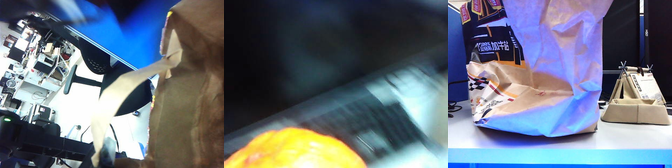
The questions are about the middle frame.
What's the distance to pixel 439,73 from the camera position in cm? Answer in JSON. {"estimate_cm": 63.2}
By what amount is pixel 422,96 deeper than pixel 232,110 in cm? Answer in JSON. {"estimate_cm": 32.0}
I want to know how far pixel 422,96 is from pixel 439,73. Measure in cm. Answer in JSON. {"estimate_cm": 8.0}
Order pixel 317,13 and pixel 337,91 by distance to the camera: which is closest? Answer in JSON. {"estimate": "pixel 317,13"}
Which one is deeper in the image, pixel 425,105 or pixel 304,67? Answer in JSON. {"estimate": "pixel 425,105"}
